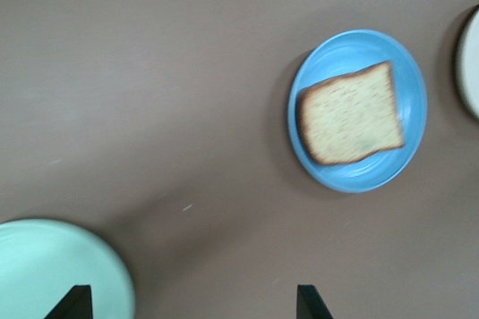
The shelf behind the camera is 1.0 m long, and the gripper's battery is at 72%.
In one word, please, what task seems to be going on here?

Plating

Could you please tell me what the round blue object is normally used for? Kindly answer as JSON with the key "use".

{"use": "holding food"}

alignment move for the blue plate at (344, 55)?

6.6 inches right; 6.7 inches up

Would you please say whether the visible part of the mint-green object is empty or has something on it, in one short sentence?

The visible part of it is empty.

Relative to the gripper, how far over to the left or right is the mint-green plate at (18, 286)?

7.7 inches left

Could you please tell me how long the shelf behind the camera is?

1.0 m

